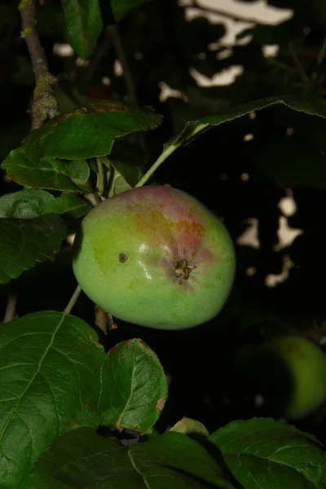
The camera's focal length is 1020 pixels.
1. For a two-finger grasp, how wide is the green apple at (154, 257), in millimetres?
64 mm
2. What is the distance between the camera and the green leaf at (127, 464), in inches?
14.3 in
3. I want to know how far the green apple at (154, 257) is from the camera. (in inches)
15.7 in
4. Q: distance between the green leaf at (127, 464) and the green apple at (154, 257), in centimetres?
8.1 cm
